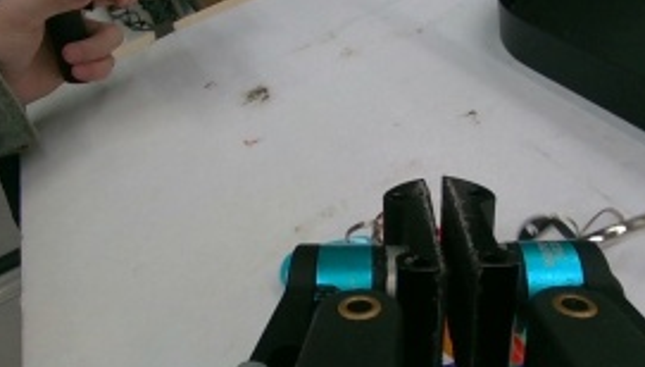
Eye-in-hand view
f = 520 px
How far away does point (179, 122) sit from the point where this was shot? (in inches)
Answer:
roughly 15 inches
Looking at this photo, would you say point (277, 86) is nearer to the camera than point (510, 137)?
Answer:
no
Depth reading at point (239, 249)? (in inches)
Answer:
roughly 10 inches
Depth reading at point (79, 334)? (in inches)
Answer:
roughly 10 inches
